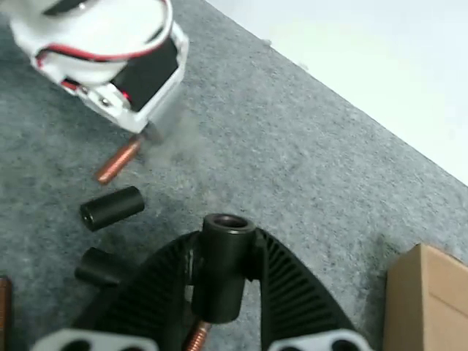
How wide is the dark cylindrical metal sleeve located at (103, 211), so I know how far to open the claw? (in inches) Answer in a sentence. The true width of the dark cylindrical metal sleeve located at (103, 211) is 0.6 in.
